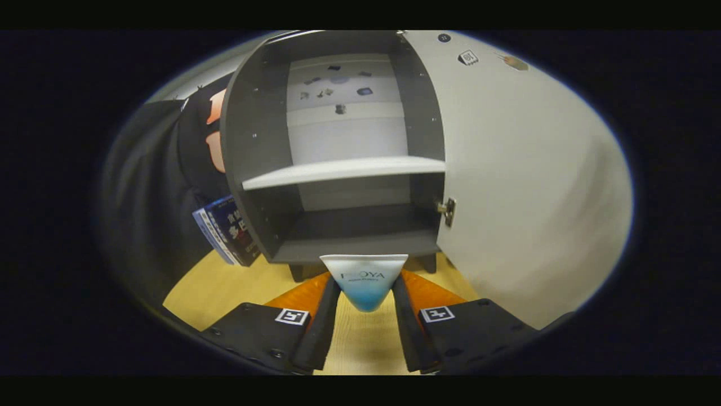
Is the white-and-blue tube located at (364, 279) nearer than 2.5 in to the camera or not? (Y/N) N
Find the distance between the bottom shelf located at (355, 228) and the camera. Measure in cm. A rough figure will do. Roughly 50 cm from the viewpoint.
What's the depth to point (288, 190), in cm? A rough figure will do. The camera is 52 cm from point (288, 190).
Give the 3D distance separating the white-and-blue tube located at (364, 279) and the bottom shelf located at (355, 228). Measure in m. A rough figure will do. About 0.38 m apart.
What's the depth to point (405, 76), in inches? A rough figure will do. Approximately 15 in.
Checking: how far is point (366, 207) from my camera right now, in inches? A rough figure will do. 25 in, roughly.
